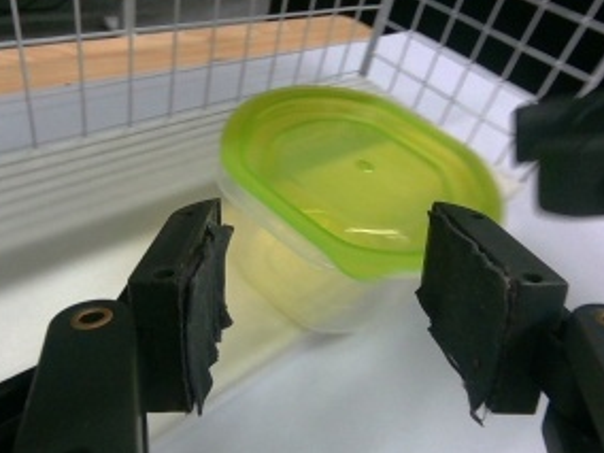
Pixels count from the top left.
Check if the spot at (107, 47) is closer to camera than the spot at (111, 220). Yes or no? No.
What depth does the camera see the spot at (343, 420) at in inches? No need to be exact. 7
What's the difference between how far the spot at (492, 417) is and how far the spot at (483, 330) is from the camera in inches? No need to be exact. 5
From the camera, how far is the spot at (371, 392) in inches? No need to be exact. 8
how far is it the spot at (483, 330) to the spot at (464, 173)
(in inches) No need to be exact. 5
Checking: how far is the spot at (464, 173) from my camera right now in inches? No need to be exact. 7
